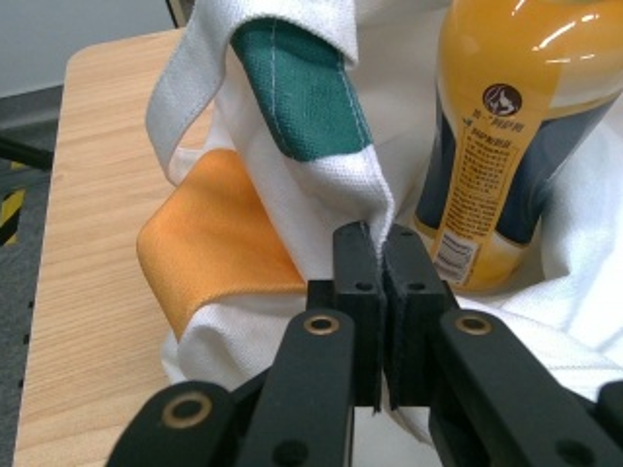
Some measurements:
what is distance of the spot at (x=185, y=392) to the camera
Report lengths in cm. Use a full sentence.

The distance from the camera to the spot at (x=185, y=392) comes out to 6.1 cm.

How far off is the spot at (x=152, y=306) from the spot at (x=185, y=392)? Report lengths in cm. Use a full sentence.

The distance from the spot at (x=185, y=392) to the spot at (x=152, y=306) is 17.1 cm.

Please determine whether the spot at (x=431, y=386) is closer to the camera than the spot at (x=594, y=185). (yes/no)

yes

Camera-to-spot at (x=123, y=288) range? Report lengths in cm. Use a full sentence.

The estimated depth of the spot at (x=123, y=288) from the camera is 22.8 cm.

What's the depth to the spot at (x=187, y=197)? Report lengths in cm. Use a full sentence.

From where the picture was taken, the spot at (x=187, y=197) is about 16.9 cm away.

Distance of the spot at (x=431, y=386) relative to the spot at (x=594, y=185)? Report lengths in cm. Use a full sentence.

The straight-line distance between the spot at (x=594, y=185) and the spot at (x=431, y=386) is 14.4 cm.

